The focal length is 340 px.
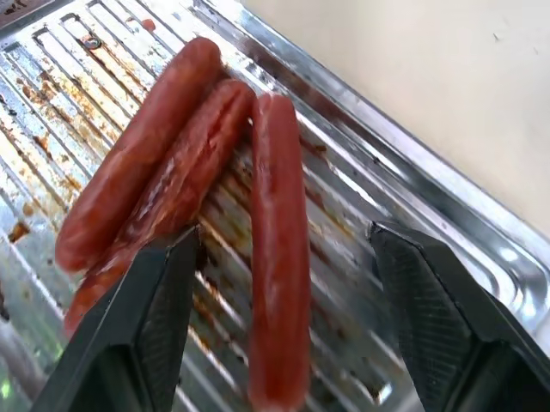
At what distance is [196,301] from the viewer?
101 millimetres

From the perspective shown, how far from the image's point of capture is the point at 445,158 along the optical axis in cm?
11.7

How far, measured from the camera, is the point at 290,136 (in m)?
0.103

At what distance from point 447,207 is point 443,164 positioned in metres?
0.015

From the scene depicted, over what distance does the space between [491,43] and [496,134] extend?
1.88 inches

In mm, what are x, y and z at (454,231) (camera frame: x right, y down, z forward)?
(58, 8, 107)

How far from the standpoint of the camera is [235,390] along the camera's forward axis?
0.093 m

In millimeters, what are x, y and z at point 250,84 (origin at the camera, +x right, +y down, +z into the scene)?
(-8, -46, 130)

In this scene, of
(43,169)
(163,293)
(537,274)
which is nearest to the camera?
(163,293)

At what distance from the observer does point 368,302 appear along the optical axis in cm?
10.1

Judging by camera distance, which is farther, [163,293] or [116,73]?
[116,73]

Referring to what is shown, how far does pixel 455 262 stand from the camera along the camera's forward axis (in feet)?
0.234

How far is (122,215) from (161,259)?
31 mm

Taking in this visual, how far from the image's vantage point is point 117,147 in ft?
0.347

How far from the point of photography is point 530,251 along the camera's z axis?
0.327ft

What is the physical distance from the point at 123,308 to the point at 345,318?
6.3cm

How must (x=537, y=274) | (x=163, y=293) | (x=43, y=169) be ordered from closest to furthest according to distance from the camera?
(x=163, y=293) → (x=537, y=274) → (x=43, y=169)

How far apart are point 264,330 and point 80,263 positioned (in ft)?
0.177

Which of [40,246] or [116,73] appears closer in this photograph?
[40,246]

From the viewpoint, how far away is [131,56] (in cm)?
13.8

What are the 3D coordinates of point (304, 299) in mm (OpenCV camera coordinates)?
(9, 24, 87)

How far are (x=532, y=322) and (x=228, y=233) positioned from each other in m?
0.091

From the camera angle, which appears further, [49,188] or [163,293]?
[49,188]
